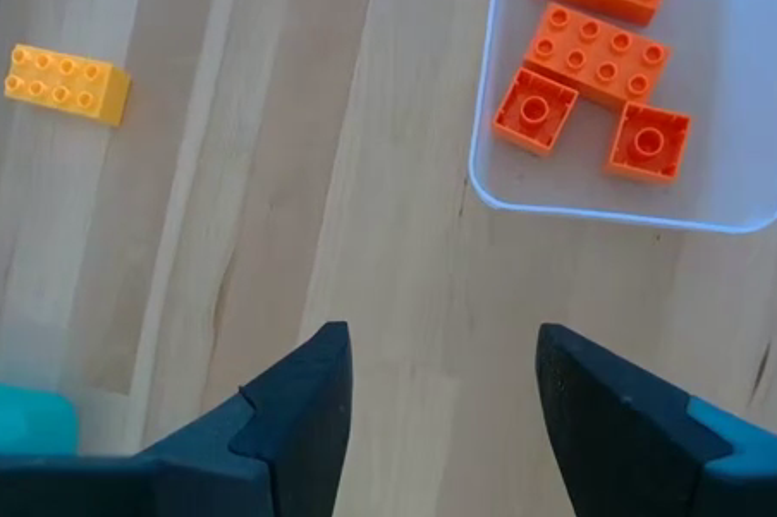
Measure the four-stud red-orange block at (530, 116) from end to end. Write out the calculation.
Actual size ~ 3.6 cm
Endpoints: (517, 145), (549, 79)
Apparent size = sqrt((549 - 517)**2 + (145 - 79)**2) = 73 px
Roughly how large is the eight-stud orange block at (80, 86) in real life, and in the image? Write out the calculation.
Actual size ~ 6.8 cm
Endpoints: (10, 67), (124, 98)
Apparent size = sqrt((124 - 10)**2 + (98 - 67)**2) = 118 px
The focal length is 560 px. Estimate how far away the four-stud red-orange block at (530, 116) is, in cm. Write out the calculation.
Distance from the camera = focal length * actual size / apparent size = 560 * 3.6 / 73 = 27.6 cm
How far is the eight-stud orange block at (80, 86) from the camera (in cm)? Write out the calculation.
Distance from the camera = focal length * actual size / apparent size = 560 * 6.8 / 118 = 32.3 cm
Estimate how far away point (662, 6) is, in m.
0.292
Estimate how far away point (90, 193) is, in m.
0.334
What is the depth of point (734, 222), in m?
0.278
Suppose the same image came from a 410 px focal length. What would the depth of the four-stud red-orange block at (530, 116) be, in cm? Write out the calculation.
Distance from the camera = focal length * actual size / apparent size = 410 * 3.6 / 73 = 20.2 cm
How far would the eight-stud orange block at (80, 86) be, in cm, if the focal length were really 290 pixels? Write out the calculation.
Distance from the camera = focal length * actual size / apparent size = 290 * 6.8 / 118 = 16.7 cm
